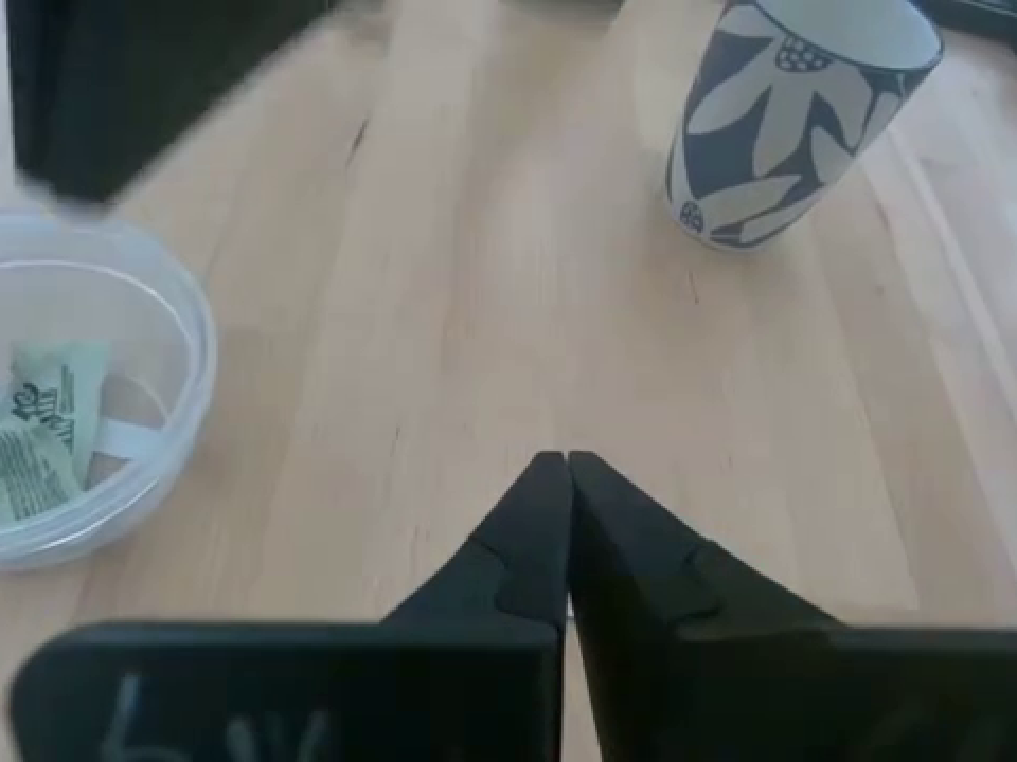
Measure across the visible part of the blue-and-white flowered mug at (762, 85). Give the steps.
True span ≈ 8.0 cm
Edge pixels: (708, 40), (854, 162)
Span in the image = sqrt((854 - 708)^2 + (162 - 40)^2) = 190 px
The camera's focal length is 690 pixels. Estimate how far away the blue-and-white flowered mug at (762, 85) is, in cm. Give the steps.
Distance from the camera = focal length * true span / span in the image = 690 * 8.0 / 190 = 29.1 cm
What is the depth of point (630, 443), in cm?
26.4
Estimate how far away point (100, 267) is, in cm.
20.7
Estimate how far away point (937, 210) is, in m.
0.399
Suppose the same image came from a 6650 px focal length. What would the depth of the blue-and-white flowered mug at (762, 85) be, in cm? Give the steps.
Distance from the camera = focal length * true span / span in the image = 6650 * 8.0 / 190 = 280.0 cm
